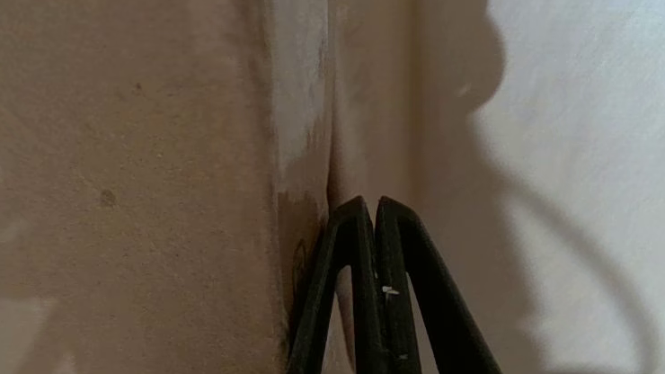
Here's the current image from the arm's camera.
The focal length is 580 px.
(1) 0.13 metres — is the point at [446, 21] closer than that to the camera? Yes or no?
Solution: No
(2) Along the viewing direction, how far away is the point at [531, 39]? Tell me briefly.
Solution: Somewhere near 0.222 metres.
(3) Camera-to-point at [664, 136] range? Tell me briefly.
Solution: 0.229 metres or so.
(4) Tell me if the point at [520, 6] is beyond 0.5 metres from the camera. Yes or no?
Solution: No
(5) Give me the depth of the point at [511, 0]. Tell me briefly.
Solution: It's 0.216 metres away.
